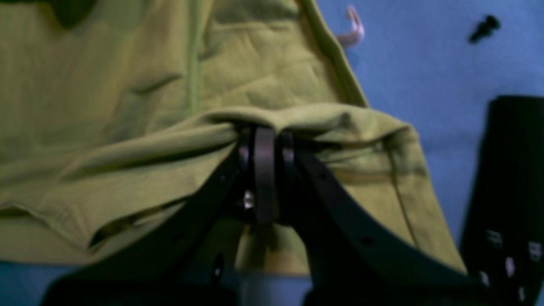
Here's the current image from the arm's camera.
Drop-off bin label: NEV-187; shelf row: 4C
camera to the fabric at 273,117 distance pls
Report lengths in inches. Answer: ~4.1 in
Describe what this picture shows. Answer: A close-up from a gripper camera shows dark gripper fingers at a folded olive-tan cloth on a blue surface, with a black object at the right edge.
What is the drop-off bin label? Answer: The drop-off bin label is NEV-187.
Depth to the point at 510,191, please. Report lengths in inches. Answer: ~4.3 in
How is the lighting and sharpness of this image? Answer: The image is dim and somewhat blurry.
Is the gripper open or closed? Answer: The gripper looks closed, with its fingers together at a fold of the cloth.
